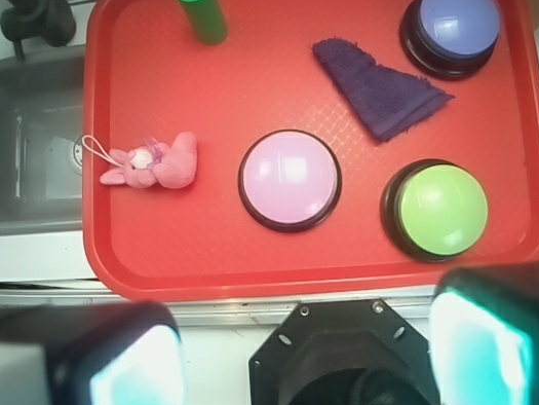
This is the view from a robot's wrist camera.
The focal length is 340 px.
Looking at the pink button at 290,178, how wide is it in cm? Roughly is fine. Around 8 cm, I'd say.
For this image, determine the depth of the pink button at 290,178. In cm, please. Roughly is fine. The depth is 26 cm.
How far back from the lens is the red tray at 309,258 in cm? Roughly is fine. About 28 cm from the camera.
